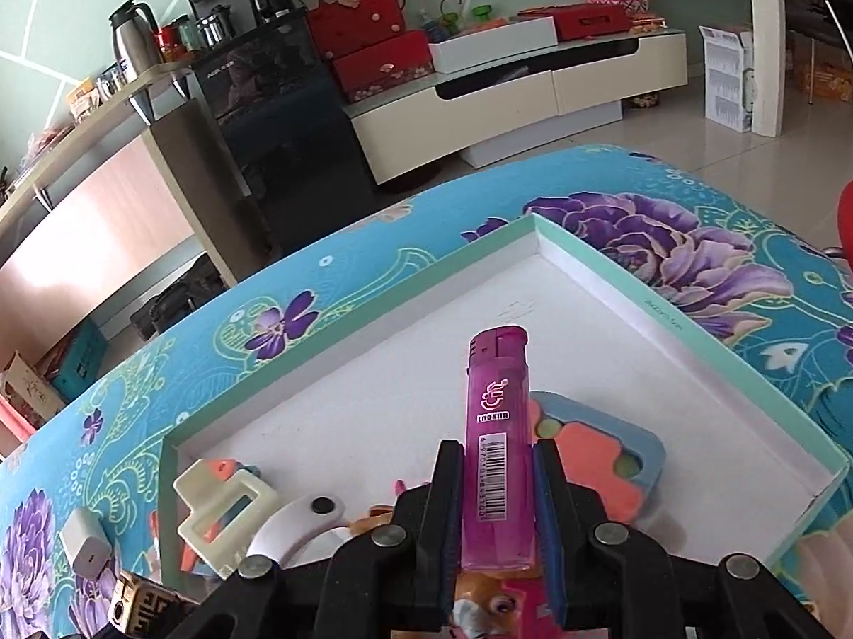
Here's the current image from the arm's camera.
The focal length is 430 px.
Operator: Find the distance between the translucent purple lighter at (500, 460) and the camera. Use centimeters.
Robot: I'd say 11.7 cm.
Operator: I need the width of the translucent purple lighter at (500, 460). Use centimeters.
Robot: 1.8 cm, roughly.
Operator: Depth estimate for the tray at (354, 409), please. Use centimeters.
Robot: 23.4 cm, roughly.
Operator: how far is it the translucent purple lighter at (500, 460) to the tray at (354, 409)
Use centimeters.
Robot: The distance is about 14.2 cm.
